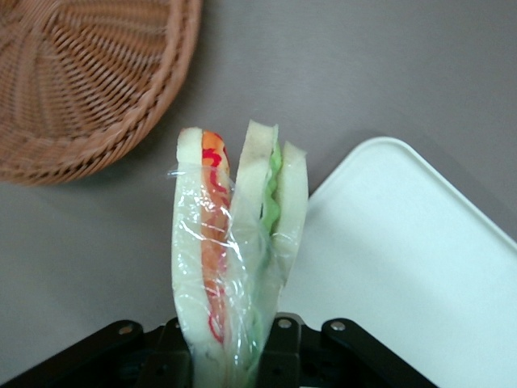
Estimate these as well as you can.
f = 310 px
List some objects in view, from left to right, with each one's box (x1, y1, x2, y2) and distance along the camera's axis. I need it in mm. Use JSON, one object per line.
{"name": "brown wicker basket", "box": [0, 0, 201, 184], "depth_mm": 277}
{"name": "white tray", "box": [280, 137, 517, 388], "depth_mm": 290}

